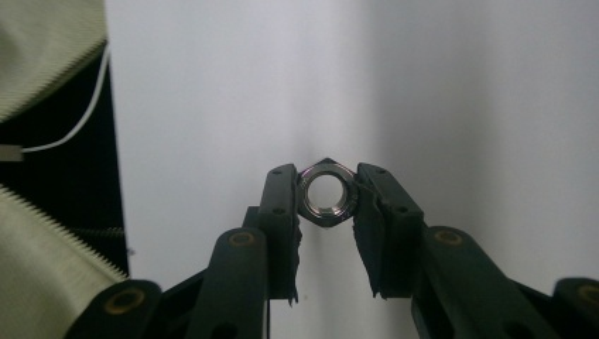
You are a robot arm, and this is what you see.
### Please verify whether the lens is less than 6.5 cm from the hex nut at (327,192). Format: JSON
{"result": false}

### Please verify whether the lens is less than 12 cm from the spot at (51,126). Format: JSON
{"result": false}

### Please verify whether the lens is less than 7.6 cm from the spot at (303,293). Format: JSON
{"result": false}

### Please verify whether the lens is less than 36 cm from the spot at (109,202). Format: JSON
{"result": true}

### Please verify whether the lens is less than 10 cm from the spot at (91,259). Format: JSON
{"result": false}

